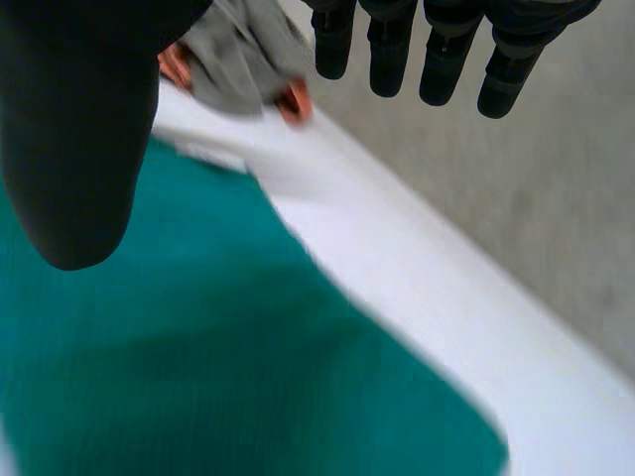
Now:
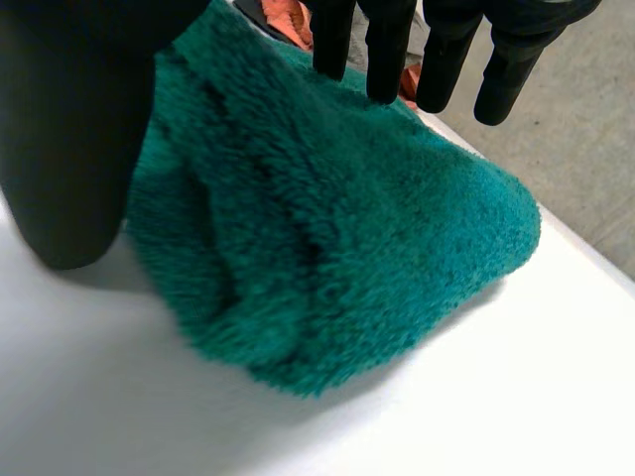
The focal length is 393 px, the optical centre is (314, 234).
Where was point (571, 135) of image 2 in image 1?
[447, 139]
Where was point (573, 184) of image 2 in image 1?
[451, 184]
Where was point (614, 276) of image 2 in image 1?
[474, 268]
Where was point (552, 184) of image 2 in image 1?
[434, 185]
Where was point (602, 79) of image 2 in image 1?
[467, 89]
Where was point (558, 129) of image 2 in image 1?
[436, 134]
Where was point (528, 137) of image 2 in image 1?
[412, 141]
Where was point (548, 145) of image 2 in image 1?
[429, 149]
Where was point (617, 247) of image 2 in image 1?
[487, 239]
